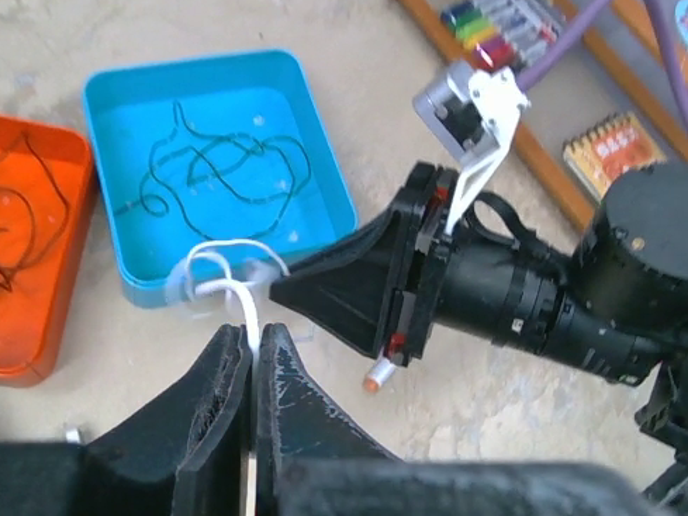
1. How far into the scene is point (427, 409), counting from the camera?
Around 500 mm
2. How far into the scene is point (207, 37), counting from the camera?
Around 564 mm
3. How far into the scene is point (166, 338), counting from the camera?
Around 458 mm
